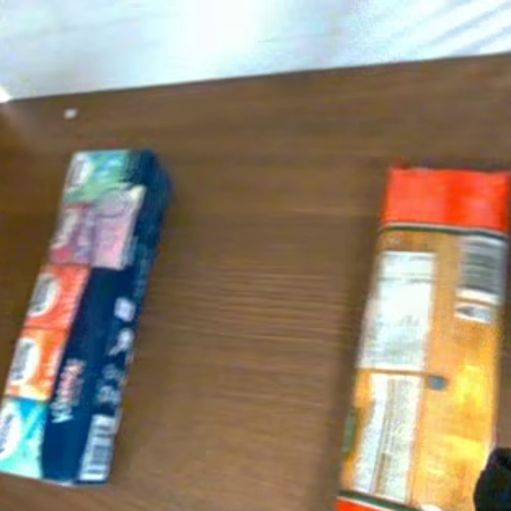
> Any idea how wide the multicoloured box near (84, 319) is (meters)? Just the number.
0.087
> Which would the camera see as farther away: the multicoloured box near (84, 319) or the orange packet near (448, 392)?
multicoloured box
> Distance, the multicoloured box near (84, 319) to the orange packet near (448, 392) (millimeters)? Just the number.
251
